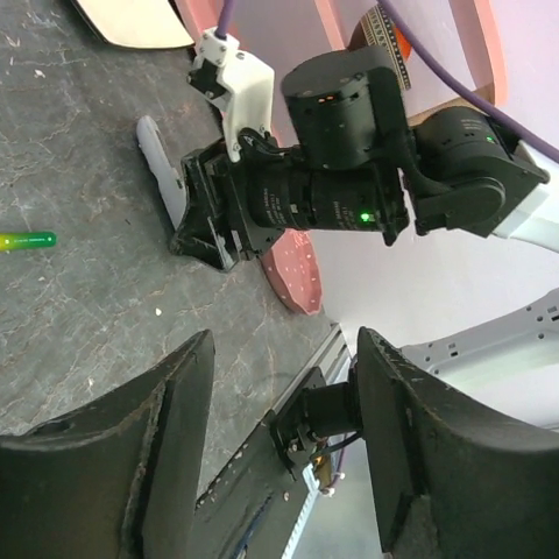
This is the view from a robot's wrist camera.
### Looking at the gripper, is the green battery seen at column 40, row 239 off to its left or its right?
Left.

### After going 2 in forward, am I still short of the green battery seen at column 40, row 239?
Yes.

